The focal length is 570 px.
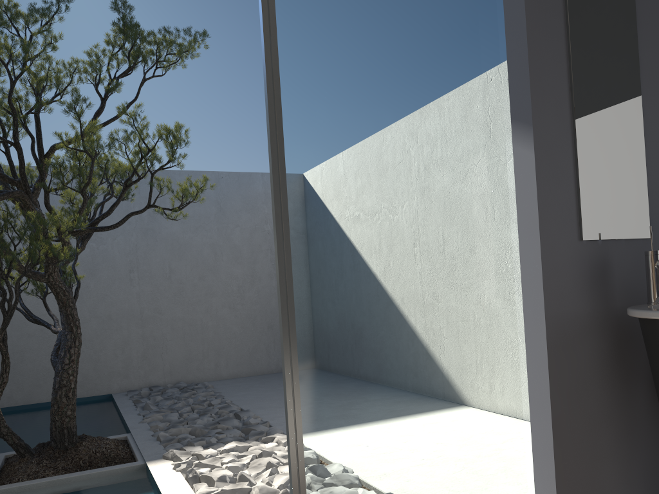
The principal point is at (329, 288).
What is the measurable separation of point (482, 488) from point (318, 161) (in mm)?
1216

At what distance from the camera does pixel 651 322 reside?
67.5 inches

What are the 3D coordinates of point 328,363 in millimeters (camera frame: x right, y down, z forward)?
(-3, 226, 1704)

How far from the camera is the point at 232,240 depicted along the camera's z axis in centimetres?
759

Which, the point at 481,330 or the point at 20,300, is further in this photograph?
the point at 20,300

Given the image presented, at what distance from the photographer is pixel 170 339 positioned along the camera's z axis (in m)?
7.22

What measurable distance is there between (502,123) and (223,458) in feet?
9.09

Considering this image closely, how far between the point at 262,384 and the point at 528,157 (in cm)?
543

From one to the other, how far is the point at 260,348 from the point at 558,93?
6183mm

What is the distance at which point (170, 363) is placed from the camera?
7213mm

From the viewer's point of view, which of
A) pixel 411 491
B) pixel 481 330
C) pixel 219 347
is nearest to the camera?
pixel 411 491

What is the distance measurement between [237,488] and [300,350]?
175cm

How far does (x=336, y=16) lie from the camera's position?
68.8 inches

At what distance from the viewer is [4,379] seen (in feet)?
12.6

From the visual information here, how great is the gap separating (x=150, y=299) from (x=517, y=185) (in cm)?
592

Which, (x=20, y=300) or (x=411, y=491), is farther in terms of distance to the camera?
(x=20, y=300)

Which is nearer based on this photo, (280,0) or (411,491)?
(280,0)

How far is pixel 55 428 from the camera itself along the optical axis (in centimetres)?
397

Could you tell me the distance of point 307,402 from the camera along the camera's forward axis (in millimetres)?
1672

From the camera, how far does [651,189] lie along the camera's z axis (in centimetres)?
216

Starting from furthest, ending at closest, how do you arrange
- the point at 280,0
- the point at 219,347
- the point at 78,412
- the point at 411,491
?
1. the point at 219,347
2. the point at 78,412
3. the point at 411,491
4. the point at 280,0

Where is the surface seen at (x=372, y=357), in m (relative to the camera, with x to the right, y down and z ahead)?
(0.13, 0.21, 1.77)

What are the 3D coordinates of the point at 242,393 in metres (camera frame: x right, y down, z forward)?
(-0.97, 1.17, 6.32)
